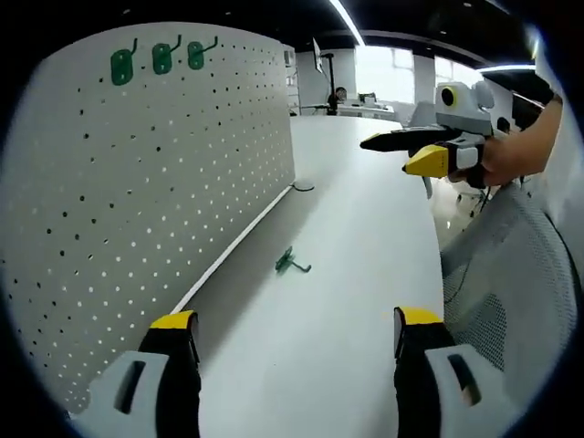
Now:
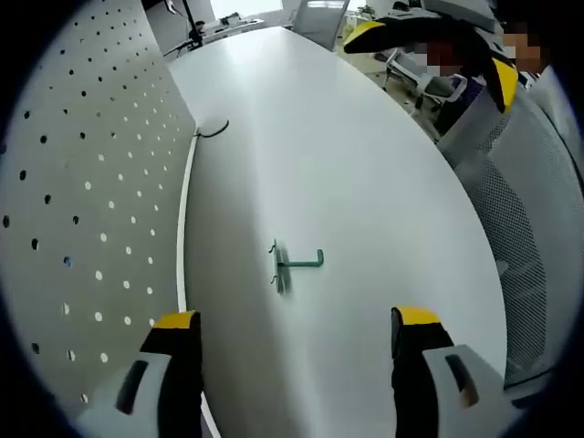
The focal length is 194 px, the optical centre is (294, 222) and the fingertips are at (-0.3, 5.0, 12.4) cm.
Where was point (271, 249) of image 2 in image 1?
[287, 249]
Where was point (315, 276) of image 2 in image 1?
[299, 274]
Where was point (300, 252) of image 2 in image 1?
[301, 261]
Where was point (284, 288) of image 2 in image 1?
[280, 270]
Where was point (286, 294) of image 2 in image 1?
[280, 273]
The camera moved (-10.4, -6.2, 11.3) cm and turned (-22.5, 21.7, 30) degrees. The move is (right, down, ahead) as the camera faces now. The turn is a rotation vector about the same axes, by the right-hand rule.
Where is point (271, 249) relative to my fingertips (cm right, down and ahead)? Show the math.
In image 1: (287, 249)
Lens distortion: small
Without the rotation = (287, 249) rotated by (22.5, -21.7, -30) degrees = (206, 194)
Shift in x = 206 - 271 = -65 px
Pixels from centre = 206 - 294 = -88 px
Depth = (focal length * move right - pixels from centre * move ahead) / shift = (194 * (-10.4) - (-88) * 11.3) / (-65) = (-2017.6 - (-994.4)) / (-65) = -1023.2 / (-65) = 15.7 cm
Right of the camera = (x - centre x) * depth / focal length = (271 - 294) * 15.7 / 194 = -1.9 cm
Down from the camera = (y - centre y) * depth / focal length = (249 - 222) * 15.7 / 194 = 2.2 cm
From the fingertips = (right, down, depth) - fingertips = (-1.9, 2.2, 15.7) - (-0.3, 5.0, 12.4) = (-1.6, -2.8, 3.3) cm
Would the fingertips close on that exact spot? no
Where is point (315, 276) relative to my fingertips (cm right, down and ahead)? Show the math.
In image 1: (299, 274)
Lens distortion: small
Without the rotation = (299, 274) rotated by (22.5, -21.7, -30) degrees = (232, 210)
Shift in x = 232 - 315 = -83 px
Pixels from centre = 232 - 294 = -62 px
Depth = (focal length * move right - pixels from centre * move ahead) / shift = (194 * (-10.4) - (-62) * 11.3) / (-83) = (-2017.6 - (-700.6)) / (-83) = -1317 / (-83) = 15.9 cm
Right of the camera = (x - centre x) * depth / focal length = (315 - 294) * 15.9 / 194 = 1.7 cm
Down from the camera = (y - centre y) * depth / focal length = (276 - 222) * 15.9 / 194 = 4.4 cm
From the fingertips = (right, down, depth) - fingertips = (1.7, 4.4, 15.9) - (-0.3, 5.0, 12.4) = (2.0, -0.6, 3.5) cm
Would the fingertips close on that exact spot? no
